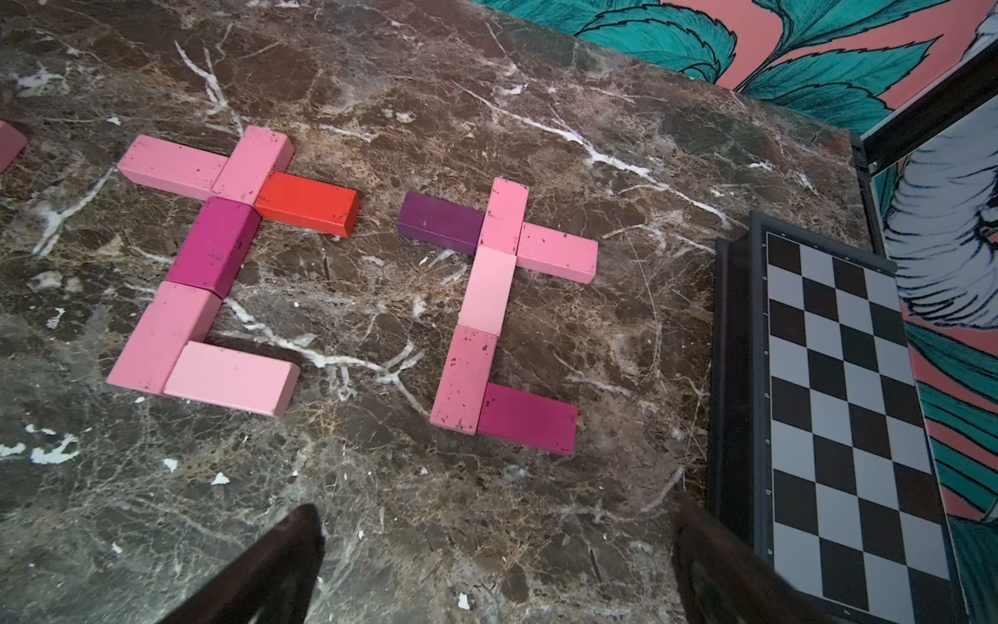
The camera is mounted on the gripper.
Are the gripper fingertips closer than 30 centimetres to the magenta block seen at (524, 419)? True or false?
True

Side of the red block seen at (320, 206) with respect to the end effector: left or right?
left

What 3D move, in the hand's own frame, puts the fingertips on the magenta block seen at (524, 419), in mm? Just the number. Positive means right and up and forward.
[17, -61, 107]

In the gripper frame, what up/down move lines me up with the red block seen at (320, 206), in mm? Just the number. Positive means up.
45

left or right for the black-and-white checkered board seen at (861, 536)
right

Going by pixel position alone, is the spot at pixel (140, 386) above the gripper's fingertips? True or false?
True

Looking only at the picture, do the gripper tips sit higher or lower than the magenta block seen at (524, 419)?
Lower

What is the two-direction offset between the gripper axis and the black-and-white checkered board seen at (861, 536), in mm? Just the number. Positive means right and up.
[212, -107]

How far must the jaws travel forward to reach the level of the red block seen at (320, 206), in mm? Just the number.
187

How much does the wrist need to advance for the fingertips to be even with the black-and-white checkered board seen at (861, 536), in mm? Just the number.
69

